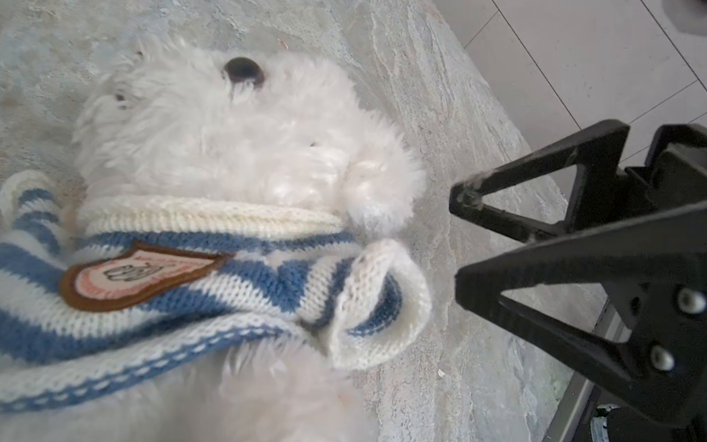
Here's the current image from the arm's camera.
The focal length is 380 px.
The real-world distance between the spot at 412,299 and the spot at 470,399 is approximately 21.9 cm.
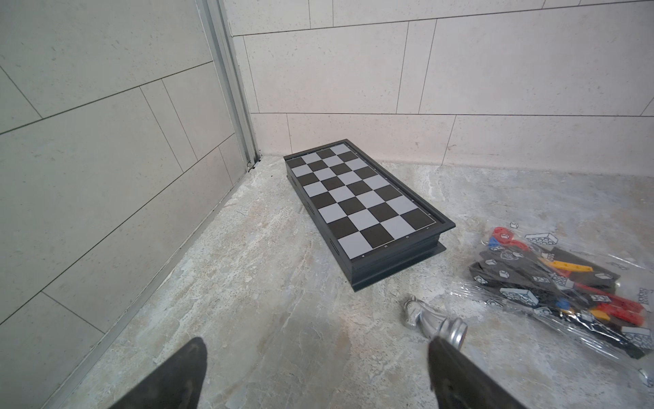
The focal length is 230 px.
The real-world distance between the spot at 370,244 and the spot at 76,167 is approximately 32.6 cm.
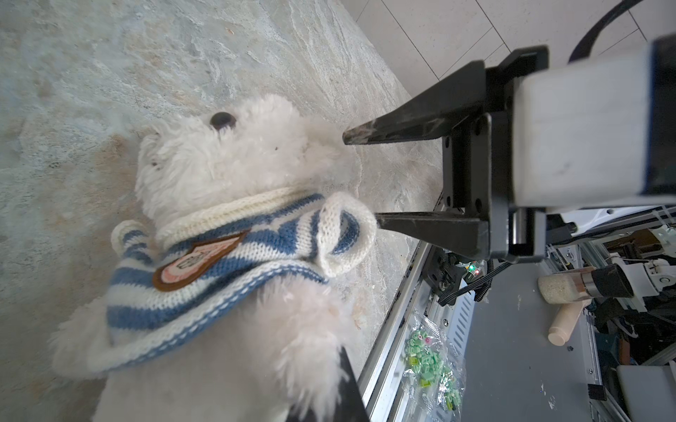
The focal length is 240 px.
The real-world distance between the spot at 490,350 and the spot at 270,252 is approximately 45.5 cm.
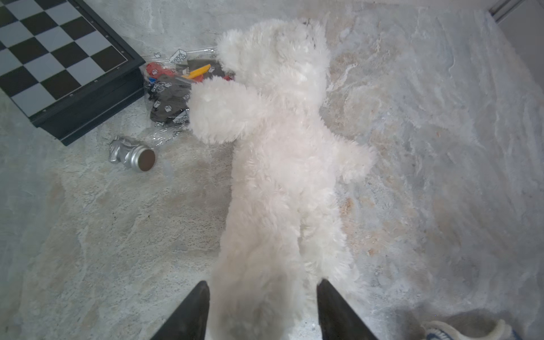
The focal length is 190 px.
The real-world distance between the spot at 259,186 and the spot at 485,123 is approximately 47.4 cm.
